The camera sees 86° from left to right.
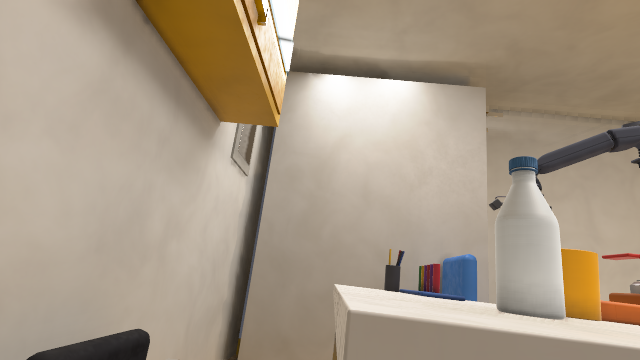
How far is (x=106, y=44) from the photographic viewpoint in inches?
41.76

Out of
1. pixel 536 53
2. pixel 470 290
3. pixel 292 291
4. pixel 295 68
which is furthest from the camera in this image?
pixel 295 68

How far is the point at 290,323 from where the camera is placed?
2511mm

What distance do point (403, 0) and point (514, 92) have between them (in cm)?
161.7

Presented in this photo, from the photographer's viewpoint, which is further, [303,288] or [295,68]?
[295,68]

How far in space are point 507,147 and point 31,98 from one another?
3.743 meters

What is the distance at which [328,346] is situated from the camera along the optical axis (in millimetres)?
2460

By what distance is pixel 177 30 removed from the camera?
1299 mm

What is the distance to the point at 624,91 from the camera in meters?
3.103

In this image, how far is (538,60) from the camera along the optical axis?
112.03 inches

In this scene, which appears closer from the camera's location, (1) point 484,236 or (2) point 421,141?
(1) point 484,236

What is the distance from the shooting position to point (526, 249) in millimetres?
389

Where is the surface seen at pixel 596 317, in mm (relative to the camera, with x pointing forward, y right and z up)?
(562, 448, -223)

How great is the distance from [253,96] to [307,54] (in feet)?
5.248

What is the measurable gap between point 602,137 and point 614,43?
2.385m

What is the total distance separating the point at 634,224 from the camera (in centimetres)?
326.5

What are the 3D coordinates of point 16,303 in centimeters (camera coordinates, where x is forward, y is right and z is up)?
(84.8, -74.2, -30.2)

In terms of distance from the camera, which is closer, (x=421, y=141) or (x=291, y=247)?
(x=291, y=247)

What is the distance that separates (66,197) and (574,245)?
12.675ft

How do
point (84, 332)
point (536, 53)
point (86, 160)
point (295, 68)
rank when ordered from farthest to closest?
point (295, 68), point (536, 53), point (84, 332), point (86, 160)

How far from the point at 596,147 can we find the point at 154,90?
1455 millimetres

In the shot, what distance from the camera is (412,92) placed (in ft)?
9.840

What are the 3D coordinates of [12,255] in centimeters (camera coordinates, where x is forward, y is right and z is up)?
(82.4, -73.1, -18.0)
